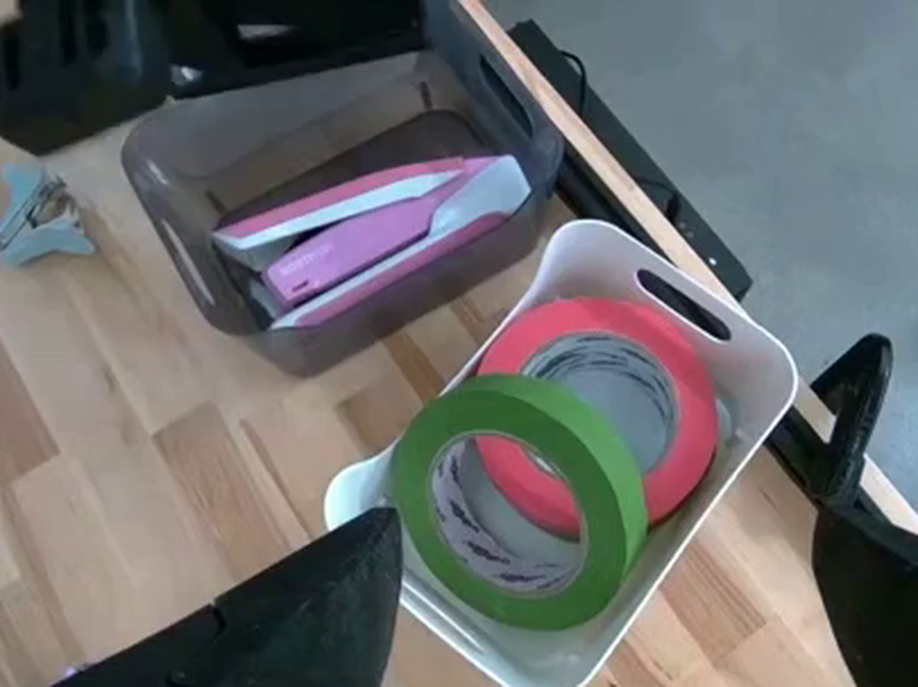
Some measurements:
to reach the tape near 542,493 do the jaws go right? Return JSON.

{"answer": false}

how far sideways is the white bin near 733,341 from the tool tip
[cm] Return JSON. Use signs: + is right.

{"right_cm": 7.8}

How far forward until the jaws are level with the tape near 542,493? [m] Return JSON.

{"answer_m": 0.215}

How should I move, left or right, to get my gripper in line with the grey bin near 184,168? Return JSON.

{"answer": "left"}

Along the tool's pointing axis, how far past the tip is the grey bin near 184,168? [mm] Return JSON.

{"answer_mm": 337}

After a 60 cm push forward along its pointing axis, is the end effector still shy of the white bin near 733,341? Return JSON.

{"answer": false}

